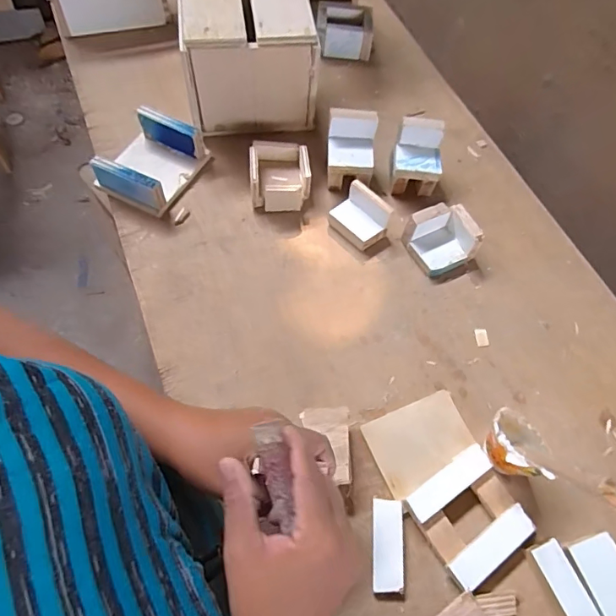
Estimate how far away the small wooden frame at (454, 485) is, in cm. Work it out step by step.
Edge pixels: (437, 472), (501, 568)
Physical size: about 10.7 cm
Size in the image = sqrt((501 - 437)^2 + (568 - 472)^2) = 115 px
Focal length: about 480 px
Depth = focal length * physical size / size in the image = 480 * 10.7 / 115 = 44.7 cm
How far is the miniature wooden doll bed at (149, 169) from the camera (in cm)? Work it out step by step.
Edge pixels: (185, 122), (116, 200)
Physical size: about 13.0 cm
Size in the image = sqrt((185 - 116)^2 + (200 - 122)^2) = 104 px
Depth = focal length * physical size / size in the image = 480 * 13.0 / 104 = 60.0 cm
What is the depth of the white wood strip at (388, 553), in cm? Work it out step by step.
Edge pixels: (388, 499), (388, 596)
Physical size: about 8.8 cm
Size in the image = 596 - 499 = 97 px
Depth = focal length * physical size / size in the image = 480 * 8.8 / 97 = 43.5 cm
